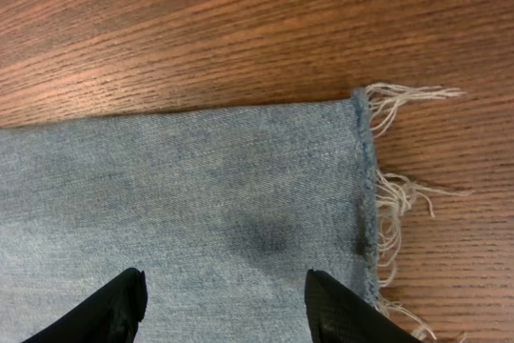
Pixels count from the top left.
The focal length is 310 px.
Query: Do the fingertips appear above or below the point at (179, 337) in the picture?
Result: above
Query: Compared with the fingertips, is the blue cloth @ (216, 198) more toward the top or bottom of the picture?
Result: top
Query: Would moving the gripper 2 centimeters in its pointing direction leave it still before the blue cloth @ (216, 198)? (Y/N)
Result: Y
